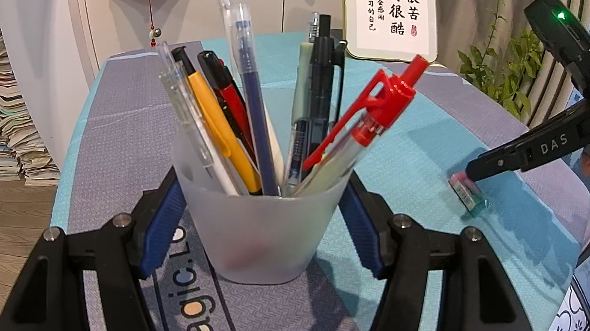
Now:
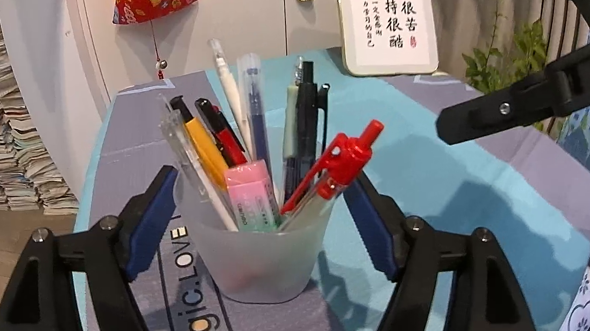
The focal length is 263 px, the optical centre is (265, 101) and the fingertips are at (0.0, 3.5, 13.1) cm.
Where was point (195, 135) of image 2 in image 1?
[197, 90]
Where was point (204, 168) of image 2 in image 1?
[206, 128]
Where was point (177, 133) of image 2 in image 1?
[179, 87]
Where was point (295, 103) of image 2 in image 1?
[310, 59]
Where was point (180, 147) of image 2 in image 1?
[181, 103]
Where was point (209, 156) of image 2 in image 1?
[211, 116]
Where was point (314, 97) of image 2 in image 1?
[331, 52]
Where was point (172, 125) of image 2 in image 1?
[174, 77]
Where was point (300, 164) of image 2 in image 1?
[312, 127]
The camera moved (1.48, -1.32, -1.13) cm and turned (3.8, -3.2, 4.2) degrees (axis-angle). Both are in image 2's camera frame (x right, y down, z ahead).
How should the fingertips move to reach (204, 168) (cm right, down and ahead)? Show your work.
Same point in image 1: (206, 128)
Lens distortion: too large to triangulate
Estimated depth ~ 11.8 cm
Right of the camera ~ -2.9 cm
Down from the camera ~ 3.1 cm
From the fingertips = (right, down, depth) - fingertips = (-2.9, 3.1, 11.8) - (0.0, 3.5, 13.1) = (-2.9, -0.4, -1.3) cm
Between the fingers? maybe
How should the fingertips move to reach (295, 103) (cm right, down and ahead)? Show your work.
Same point in image 1: (310, 59)
Lens distortion: small
Without the rotation = (310, 59) rotated by (-3.8, 3.2, -4.2) degrees = (322, 73)
Shift in y = 73 - 103 = -30 px
Pixels from centre = 73 - 101 = -28 px
Depth = (focal length * move down - pixels from centre * move ahead) / shift = (263 * (-1.32) - (-28) * (-1.13)) / (-30) = (-347.16 - 31.64) / (-30) = -378.8 / (-30) = 12.6 cm
Right of the camera = (x - centre x) * depth / focal length = (295 - 265) * 12.6 / 263 = 1.4 cm
Down from the camera = (y - centre y) * depth / focal length = (103 - 101) * 12.6 / 263 = 0.1 cm
From the fingertips = (right, down, depth) - fingertips = (1.4, 0.1, 12.6) - (0.0, 3.5, 13.1) = (1.4, -3.4, -0.5) cm
Between the fingers? no
